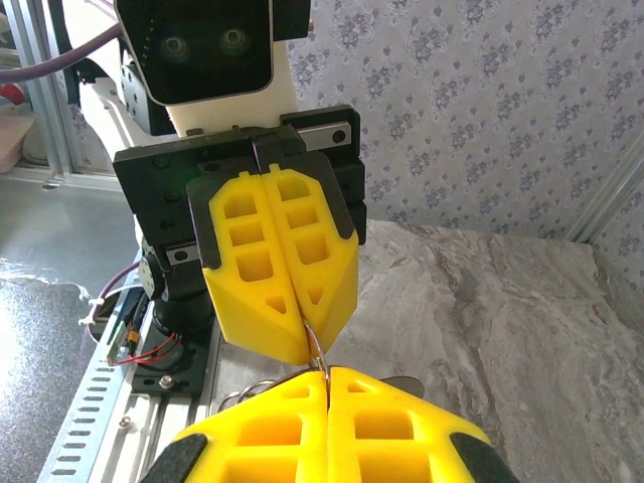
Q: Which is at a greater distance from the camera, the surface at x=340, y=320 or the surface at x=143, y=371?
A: The surface at x=143, y=371
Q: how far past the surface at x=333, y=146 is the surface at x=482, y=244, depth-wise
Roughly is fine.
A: 55 cm
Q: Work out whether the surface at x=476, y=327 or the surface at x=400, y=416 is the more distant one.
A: The surface at x=476, y=327
